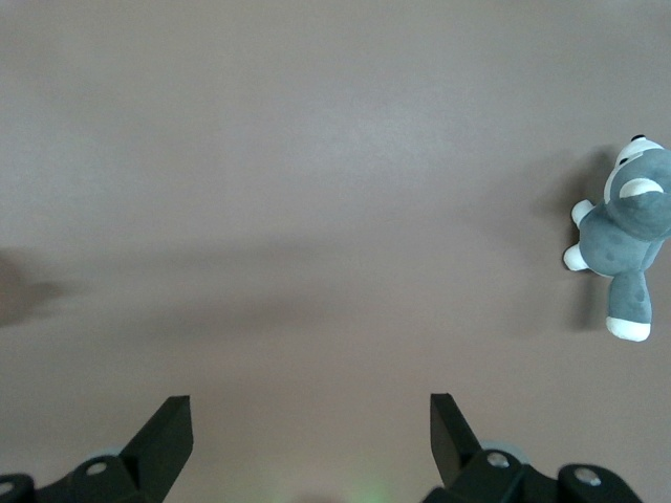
If I drew a straight line from the point at [115, 187] to the point at [249, 223], how long would it be? In meters, please. Round it.
Answer: 0.20 m
how far away is the point at [307, 131] from the camera in this shot
In meters, please. Round it.
Answer: 0.60 m
How far from the camera would you say the point at [249, 223] is? In meters, please. Round it.
Answer: 0.62 m
is the camera less than 1 m away from the point at [115, 187]
Reply YES or NO.
Answer: YES
how far away is the point at [556, 376] from the camera in this shot
In meters, please. Round it.
Answer: 0.69 m
Estimate the camera's range to the point at [381, 415]. In meters, please. Round it.
Answer: 0.69 m
